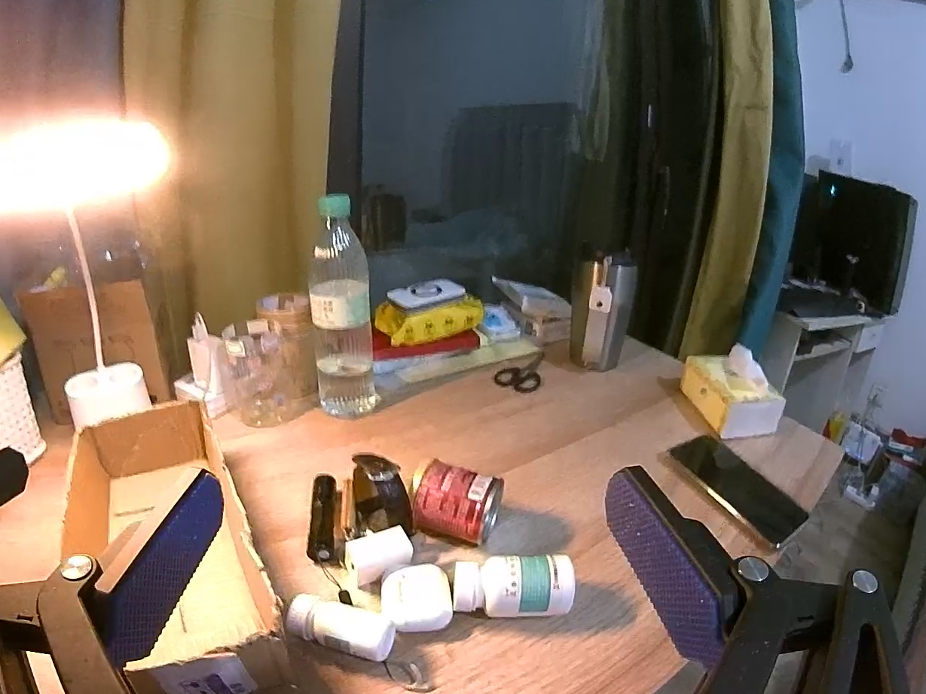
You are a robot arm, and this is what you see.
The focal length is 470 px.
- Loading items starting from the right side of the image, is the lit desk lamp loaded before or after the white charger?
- After.
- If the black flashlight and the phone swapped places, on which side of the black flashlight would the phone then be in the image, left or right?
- Left.
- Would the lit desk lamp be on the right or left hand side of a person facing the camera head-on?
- Right.
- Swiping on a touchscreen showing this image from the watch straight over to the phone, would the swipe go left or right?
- Right.
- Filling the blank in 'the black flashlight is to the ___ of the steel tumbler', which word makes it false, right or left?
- Right.
